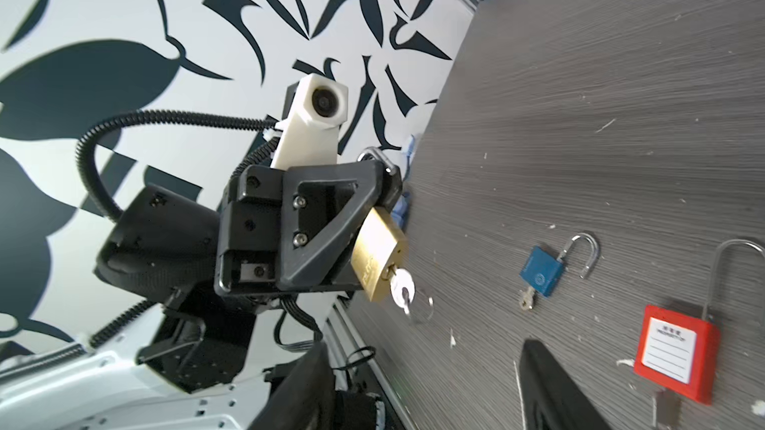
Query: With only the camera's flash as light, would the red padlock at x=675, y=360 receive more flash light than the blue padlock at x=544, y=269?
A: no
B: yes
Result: B: yes
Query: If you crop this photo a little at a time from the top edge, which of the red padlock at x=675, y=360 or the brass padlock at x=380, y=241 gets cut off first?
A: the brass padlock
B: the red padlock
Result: A: the brass padlock
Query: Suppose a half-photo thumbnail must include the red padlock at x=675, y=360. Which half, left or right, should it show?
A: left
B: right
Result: B: right
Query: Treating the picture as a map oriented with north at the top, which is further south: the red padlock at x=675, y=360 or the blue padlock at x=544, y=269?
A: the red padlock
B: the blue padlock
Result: A: the red padlock
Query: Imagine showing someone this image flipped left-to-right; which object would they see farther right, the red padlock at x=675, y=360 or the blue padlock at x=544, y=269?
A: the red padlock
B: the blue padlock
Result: B: the blue padlock
